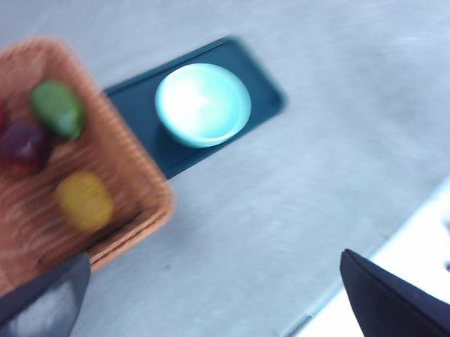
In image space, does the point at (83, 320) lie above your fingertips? No.
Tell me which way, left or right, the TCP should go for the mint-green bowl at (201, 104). Left, I think.
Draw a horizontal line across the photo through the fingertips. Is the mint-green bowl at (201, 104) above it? Yes.
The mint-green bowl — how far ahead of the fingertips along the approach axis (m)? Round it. About 0.41m along the axis.
